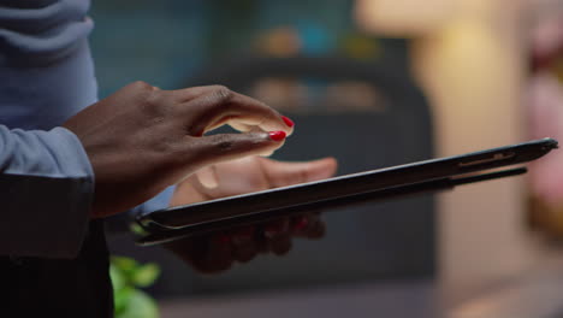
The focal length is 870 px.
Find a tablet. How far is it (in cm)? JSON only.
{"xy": [338, 193], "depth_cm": 49.3}
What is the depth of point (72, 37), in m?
0.552
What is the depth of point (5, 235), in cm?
44.7
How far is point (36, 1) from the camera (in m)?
0.523
